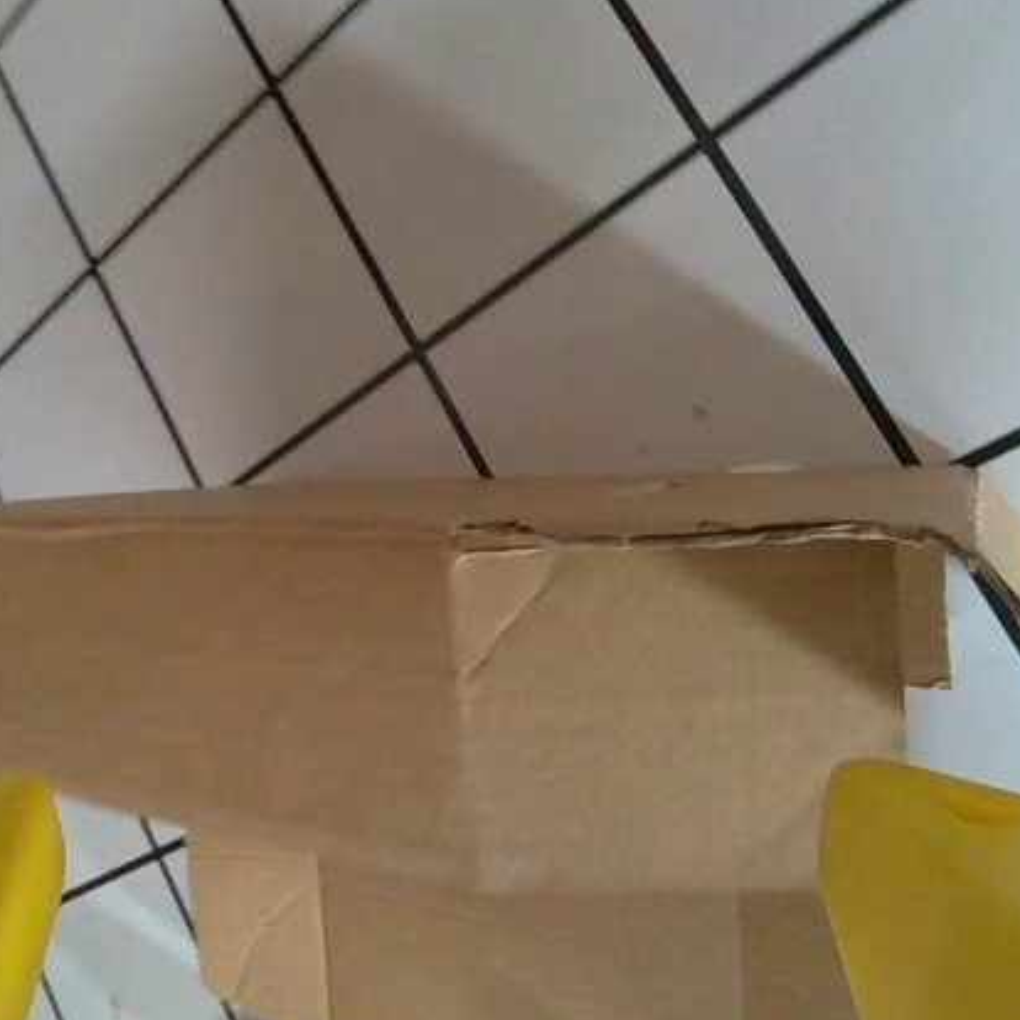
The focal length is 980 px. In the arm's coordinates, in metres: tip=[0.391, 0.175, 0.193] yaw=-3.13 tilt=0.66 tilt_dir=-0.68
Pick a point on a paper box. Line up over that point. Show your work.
Paper box: at (528, 686)
Going straight down, the gripper lands at: (573, 723)
Error right in the picture ≈ -0.006 m
Error up in the picture ≈ 0.005 m
Picture right, in the arm's axes = (cos(yaw), sin(yaw)) = (cos(-3.13), sin(-3.13)) = (-1.000, -0.012)
Picture up, in the arm's axes = (-sin(yaw), cos(yaw)) = (0.012, -1.000)
Move = error right × picture right + error up × picture up = -0.006 × (-1.000, -0.012) + 0.005 × (0.012, -1.000) = (0.006, -0.005) m
Goal = tip + move = (0.391, 0.175) + (0.006, -0.005) = (0.397, 0.170) m
Length of the move = √(0.006² + (-0.005)²) = 0.008 m
Lined up already (within 0.02 m)? 0.008 < 0.02, so yes
